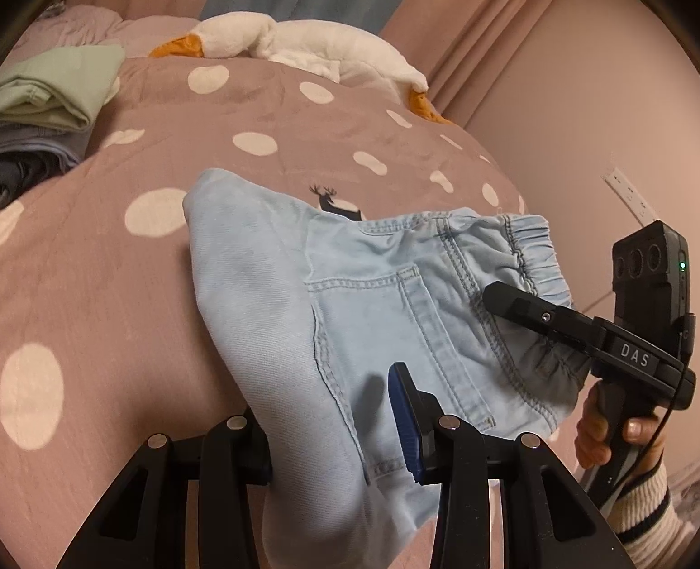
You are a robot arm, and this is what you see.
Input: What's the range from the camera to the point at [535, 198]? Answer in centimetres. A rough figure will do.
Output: 108 centimetres
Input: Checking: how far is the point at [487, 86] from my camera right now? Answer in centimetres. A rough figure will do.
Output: 116 centimetres
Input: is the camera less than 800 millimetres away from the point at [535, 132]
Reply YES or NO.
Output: NO
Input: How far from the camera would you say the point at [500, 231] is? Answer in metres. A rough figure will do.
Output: 0.17 metres
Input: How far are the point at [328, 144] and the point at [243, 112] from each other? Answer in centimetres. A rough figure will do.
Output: 15 centimetres
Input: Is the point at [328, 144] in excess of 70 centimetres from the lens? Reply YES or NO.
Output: NO
